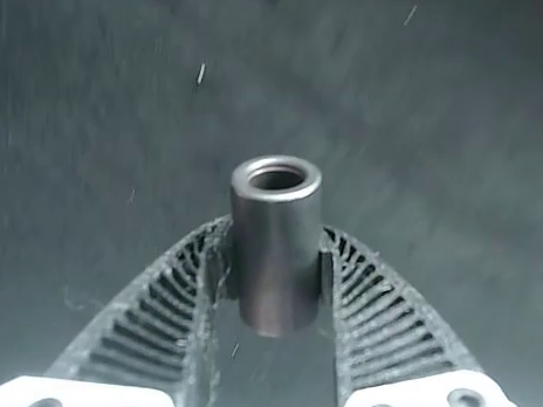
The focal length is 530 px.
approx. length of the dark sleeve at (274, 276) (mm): 43
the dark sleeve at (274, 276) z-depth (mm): 119
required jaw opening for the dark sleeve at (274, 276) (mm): 24
